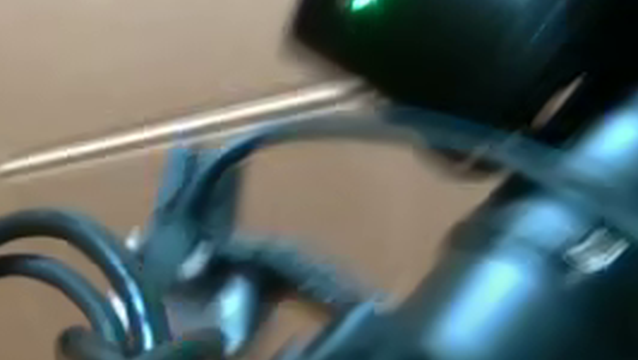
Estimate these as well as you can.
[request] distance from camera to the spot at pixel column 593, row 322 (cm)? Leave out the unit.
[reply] 18.0
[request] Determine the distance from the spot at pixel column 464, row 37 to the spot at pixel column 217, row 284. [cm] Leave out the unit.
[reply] 8.3
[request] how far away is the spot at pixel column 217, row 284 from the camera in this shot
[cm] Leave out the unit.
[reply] 19.6
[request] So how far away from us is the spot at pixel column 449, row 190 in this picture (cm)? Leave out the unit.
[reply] 74.2
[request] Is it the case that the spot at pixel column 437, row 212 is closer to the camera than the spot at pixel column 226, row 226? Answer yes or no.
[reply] No.
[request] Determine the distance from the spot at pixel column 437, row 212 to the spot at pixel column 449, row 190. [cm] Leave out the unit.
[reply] 2.2
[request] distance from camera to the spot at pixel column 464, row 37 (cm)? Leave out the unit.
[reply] 20.1
